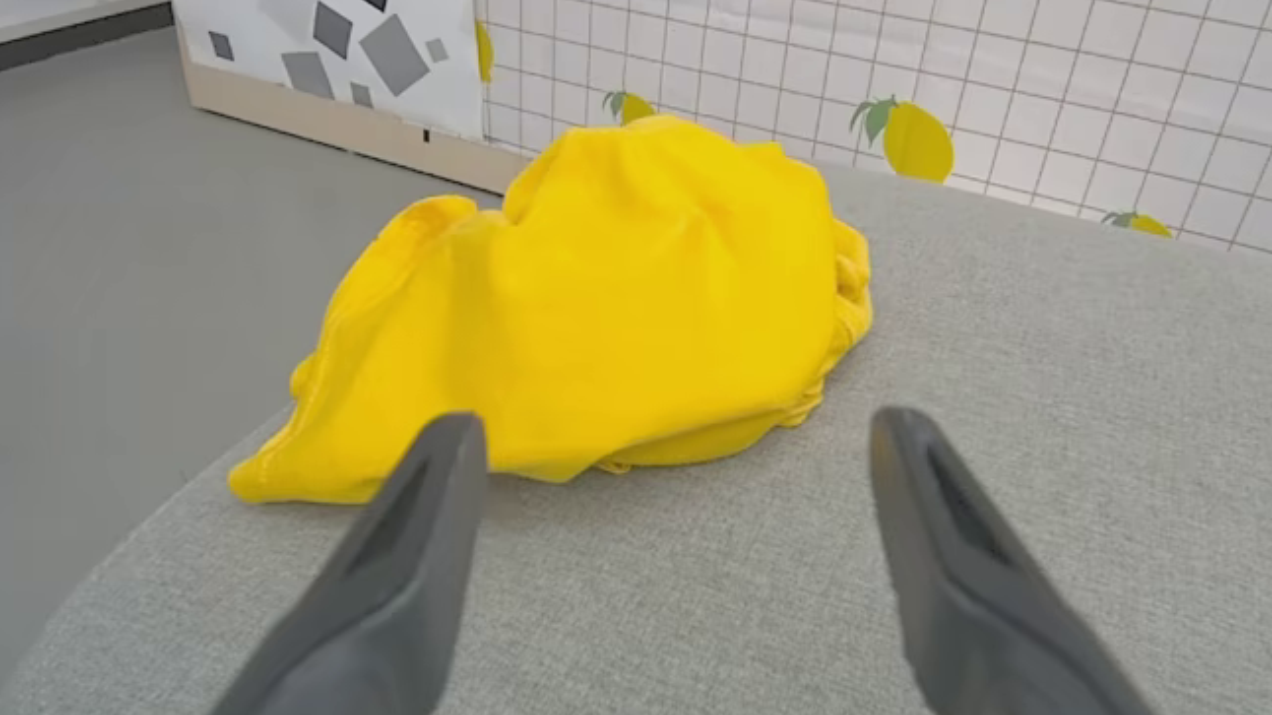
Need the yellow garment at pixel [631, 312]'s length. Report lengths in inches.
Answer:
7.8
